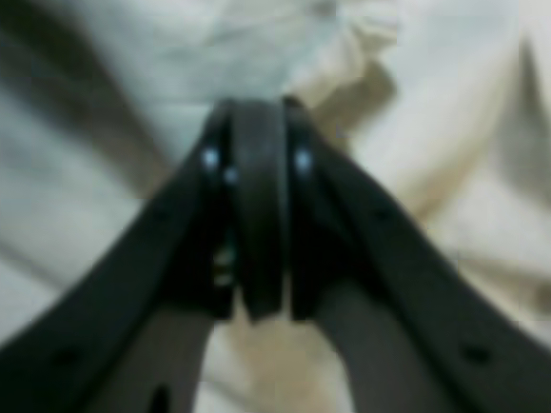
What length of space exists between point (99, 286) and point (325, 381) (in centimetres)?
14.7

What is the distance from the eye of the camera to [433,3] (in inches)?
7.33

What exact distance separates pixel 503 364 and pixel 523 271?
145 millimetres

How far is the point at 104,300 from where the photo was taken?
6.8 cm

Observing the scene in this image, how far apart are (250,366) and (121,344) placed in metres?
0.14

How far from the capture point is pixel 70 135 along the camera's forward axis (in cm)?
16.4

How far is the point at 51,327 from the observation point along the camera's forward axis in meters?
0.06

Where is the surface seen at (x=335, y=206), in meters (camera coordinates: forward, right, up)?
(0.089, 0.010, 0.000)

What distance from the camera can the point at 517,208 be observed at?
0.626 feet

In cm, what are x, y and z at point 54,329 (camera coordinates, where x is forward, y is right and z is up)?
(6.2, -2.6, -1.4)

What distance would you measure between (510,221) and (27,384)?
17.6 centimetres

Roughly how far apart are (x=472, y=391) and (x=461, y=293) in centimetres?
1.8

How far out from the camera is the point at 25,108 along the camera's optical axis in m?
0.16

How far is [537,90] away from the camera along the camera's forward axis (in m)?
0.19

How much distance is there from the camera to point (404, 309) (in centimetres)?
6.6

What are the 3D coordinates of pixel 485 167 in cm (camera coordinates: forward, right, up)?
(19.0, 7.7, 1.4)

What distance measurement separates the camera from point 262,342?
195mm
